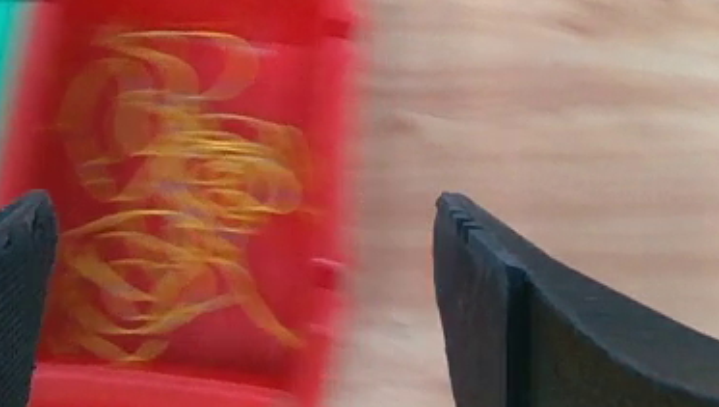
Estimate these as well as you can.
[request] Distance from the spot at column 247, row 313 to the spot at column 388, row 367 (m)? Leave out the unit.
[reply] 0.061
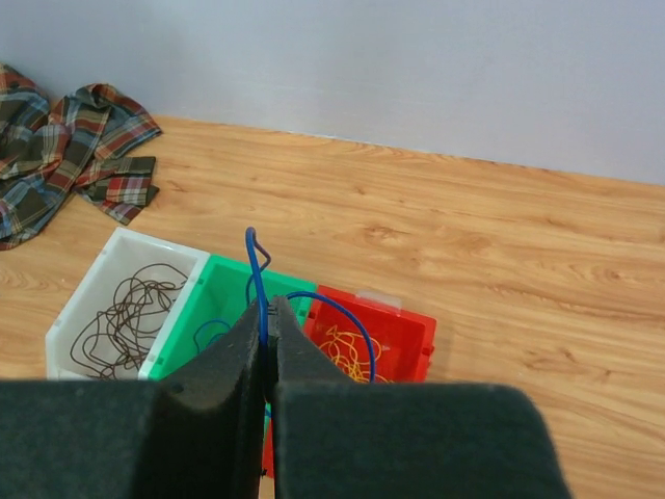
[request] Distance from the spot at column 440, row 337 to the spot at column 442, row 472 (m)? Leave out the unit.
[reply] 0.499
